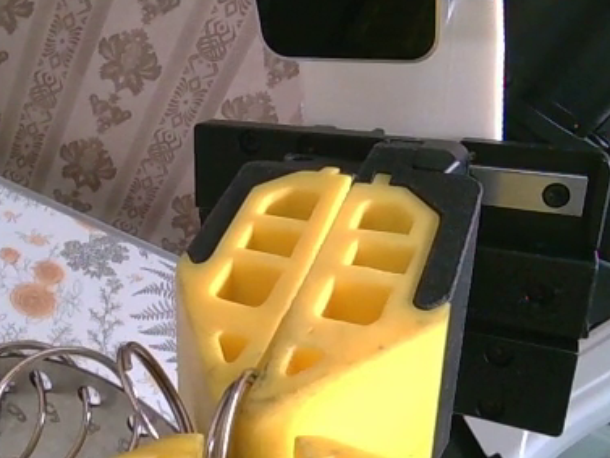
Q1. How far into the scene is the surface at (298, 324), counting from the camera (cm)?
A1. ~10.4 cm

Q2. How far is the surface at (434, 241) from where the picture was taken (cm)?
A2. ~11.8 cm

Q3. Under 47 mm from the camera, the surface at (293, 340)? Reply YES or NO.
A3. NO

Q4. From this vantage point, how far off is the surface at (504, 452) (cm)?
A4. ~45.5 cm

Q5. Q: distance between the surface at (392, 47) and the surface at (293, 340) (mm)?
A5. ~78 mm

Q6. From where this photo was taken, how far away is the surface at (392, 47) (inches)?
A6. ~5.8 in

